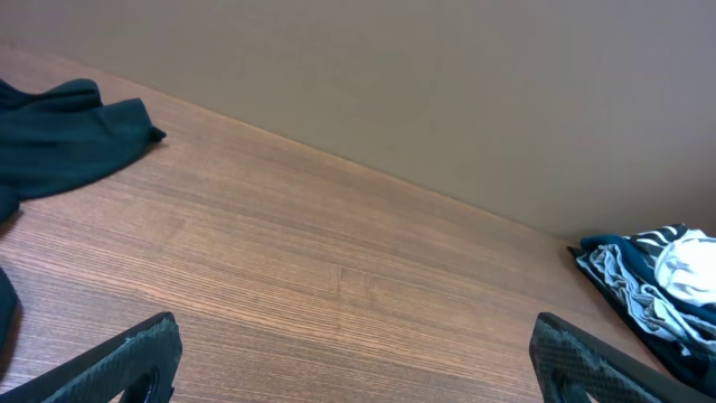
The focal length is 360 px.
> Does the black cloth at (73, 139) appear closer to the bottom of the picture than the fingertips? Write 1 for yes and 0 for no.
0.
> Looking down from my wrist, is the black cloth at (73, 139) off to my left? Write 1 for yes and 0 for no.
1
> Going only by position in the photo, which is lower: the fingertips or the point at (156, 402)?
The point at (156, 402).
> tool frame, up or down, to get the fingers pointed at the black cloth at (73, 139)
Down.
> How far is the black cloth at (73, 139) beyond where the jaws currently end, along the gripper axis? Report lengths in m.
0.283 m.
